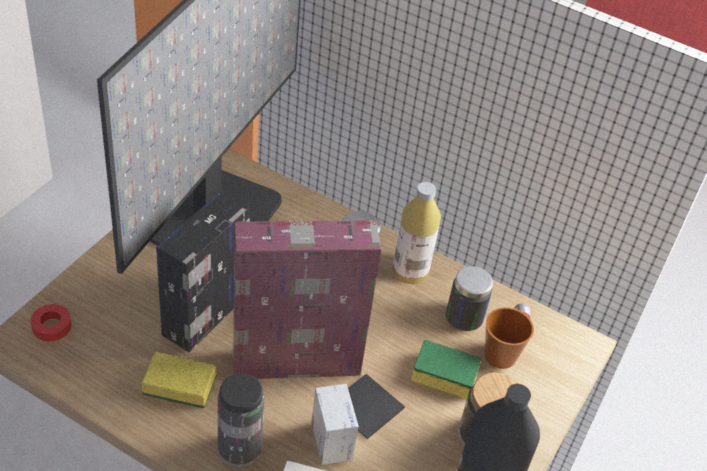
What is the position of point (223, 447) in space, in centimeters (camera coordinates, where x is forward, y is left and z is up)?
(148.1, 18.7, -30.5)

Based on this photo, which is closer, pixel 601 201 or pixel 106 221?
pixel 601 201

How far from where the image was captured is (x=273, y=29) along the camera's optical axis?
5.802 ft

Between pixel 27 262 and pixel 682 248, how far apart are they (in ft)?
5.953

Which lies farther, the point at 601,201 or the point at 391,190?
the point at 391,190

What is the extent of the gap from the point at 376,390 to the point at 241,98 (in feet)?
1.776

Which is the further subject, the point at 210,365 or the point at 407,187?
the point at 407,187

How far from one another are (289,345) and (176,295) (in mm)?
186

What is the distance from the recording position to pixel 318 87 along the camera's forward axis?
2003mm

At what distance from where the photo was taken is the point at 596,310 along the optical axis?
6.435 feet

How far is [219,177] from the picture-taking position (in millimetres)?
1810

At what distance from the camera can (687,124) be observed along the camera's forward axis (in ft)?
5.308

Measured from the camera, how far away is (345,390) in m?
1.511

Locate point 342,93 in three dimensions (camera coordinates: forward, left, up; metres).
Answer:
(1.978, 0.020, 0.273)

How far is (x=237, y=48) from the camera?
5.429ft

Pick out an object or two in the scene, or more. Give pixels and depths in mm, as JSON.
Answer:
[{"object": "bottle", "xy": [417, 236], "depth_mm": 1704}]

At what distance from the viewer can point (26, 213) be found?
281.5 centimetres

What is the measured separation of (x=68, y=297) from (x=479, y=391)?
0.692 m
